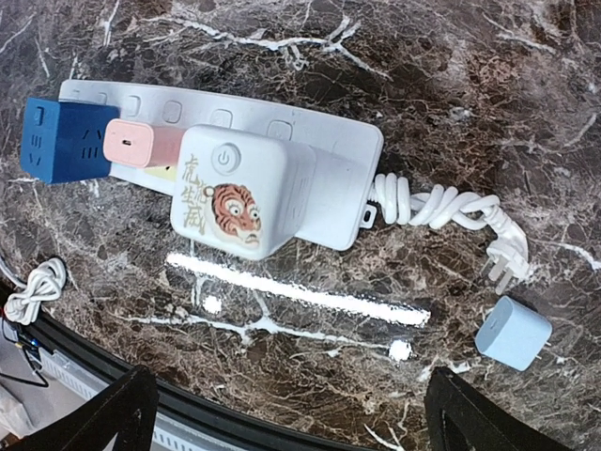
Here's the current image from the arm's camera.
Looking at this photo, which side of the pink plug @ column 141, row 144 holds the tiger, left or right?
Answer: right
From the camera's view, the space between the tiger and the dark blue cube adapter lies on which side of the tiger, right or left?
Answer: left
If you push the dark blue cube adapter sideways from its left side, as seen from the camera, does it move toward the gripper or away from the gripper?
Answer: toward the gripper
If the small pale blue cube-shaped plug @ column 513, row 334 were nudged slightly rightward in the image, would it get farther sideways from the pink plug @ column 141, row 144?
Answer: yes
